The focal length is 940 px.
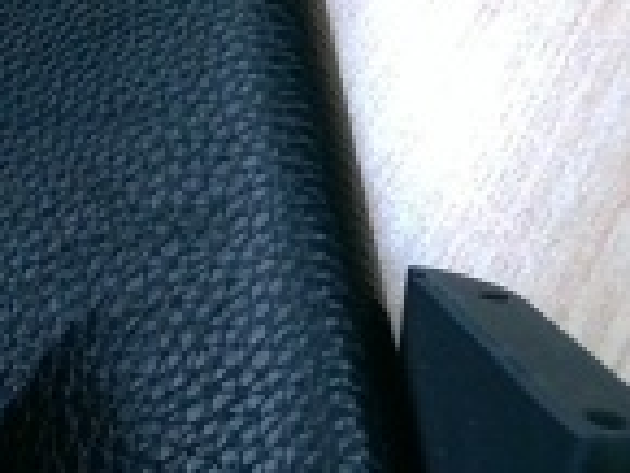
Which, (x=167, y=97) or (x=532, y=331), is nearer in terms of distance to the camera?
(x=532, y=331)

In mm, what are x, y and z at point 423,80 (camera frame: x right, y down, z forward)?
(14, -22, 141)

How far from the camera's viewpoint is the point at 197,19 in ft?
0.393

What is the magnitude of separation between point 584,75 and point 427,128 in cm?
2.1

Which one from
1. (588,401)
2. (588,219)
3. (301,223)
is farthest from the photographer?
(588,219)

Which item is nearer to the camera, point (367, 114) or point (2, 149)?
point (2, 149)

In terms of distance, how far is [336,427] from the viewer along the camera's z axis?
3.42 inches

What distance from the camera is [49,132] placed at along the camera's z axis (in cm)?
11.6

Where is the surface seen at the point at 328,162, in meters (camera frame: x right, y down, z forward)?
(0.001, -0.008, 0.105)

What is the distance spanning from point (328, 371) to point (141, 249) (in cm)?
2.5

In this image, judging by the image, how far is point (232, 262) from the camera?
0.320 feet

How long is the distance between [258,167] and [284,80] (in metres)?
0.013

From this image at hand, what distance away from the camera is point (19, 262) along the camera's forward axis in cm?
10.4

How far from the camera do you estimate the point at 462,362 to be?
0.276 ft

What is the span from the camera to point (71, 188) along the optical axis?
0.108 meters

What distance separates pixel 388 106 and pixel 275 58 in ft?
0.100

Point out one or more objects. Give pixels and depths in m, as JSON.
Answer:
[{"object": "wallet", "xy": [54, 201], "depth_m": 0.108}]

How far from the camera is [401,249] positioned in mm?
127
